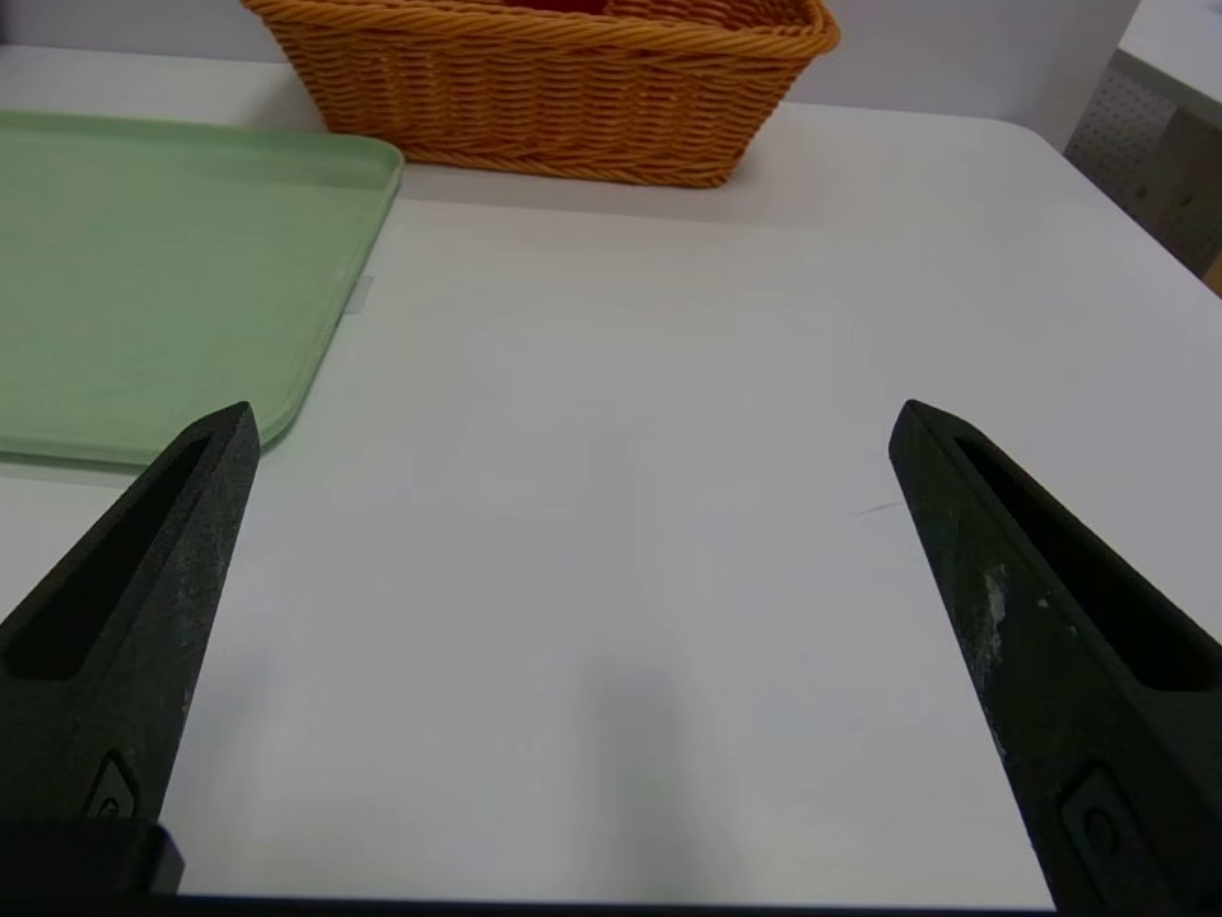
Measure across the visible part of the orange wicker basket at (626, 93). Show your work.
Physical size: about 24.3 cm
Edge pixels: (309, 93), (784, 93)
Size in the image = 784 - 309 = 475 px
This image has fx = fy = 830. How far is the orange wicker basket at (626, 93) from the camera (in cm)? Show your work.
Depth = focal length * physical size / size in the image = 830 * 24.3 / 475 = 42.5 cm
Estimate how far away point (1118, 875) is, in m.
0.07
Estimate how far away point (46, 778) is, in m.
0.06
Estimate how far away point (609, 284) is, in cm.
37.1
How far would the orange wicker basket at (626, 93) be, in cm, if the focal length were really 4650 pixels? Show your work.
Depth = focal length * physical size / size in the image = 4650 * 24.3 / 475 = 237.9 cm
